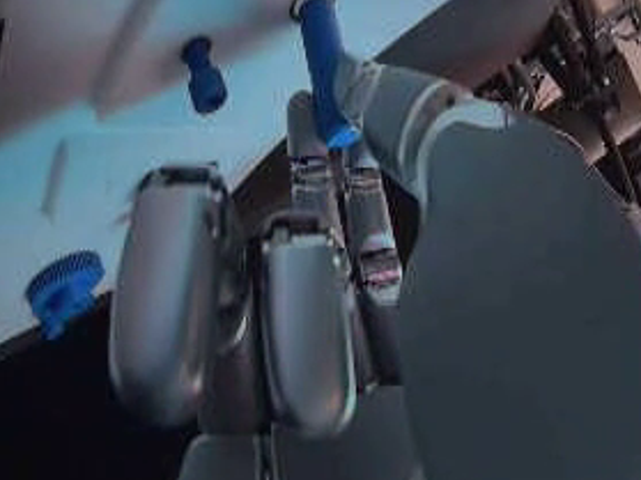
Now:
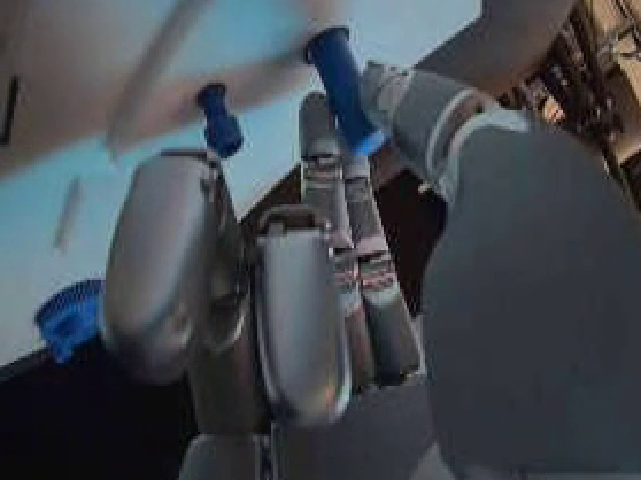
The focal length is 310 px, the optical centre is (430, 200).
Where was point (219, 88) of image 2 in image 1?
[204, 42]
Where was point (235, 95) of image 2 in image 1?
[220, 49]
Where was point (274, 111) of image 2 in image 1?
[259, 66]
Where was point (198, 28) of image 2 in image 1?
out of view
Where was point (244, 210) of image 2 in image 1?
[236, 180]
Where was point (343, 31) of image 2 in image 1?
out of view
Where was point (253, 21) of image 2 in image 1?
out of view
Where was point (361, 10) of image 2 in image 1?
out of view
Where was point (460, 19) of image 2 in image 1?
out of view
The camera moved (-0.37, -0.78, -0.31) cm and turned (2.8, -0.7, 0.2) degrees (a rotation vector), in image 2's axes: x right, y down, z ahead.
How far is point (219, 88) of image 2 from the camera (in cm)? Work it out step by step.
Same point in image 1: (204, 42)
Lens distortion: too large to triangulate
Depth ≈ 9.5 cm
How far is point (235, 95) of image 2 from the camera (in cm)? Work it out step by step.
Same point in image 1: (220, 49)
Lens distortion: too large to triangulate
Depth ≈ 11.0 cm
